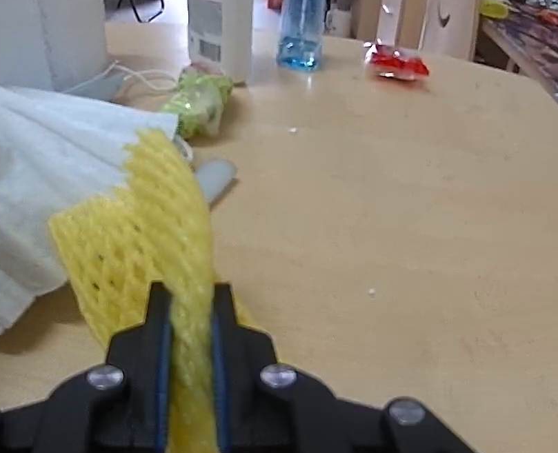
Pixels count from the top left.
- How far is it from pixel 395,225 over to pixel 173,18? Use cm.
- A string stretched from pixel 395,225 to pixel 173,18 would measure 273.1 cm.
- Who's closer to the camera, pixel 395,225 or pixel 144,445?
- Between pixel 395,225 and pixel 144,445, the lens is nearest to pixel 144,445.
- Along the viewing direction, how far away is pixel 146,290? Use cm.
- In this image, the depth of pixel 146,290 is roughly 12.3 cm.
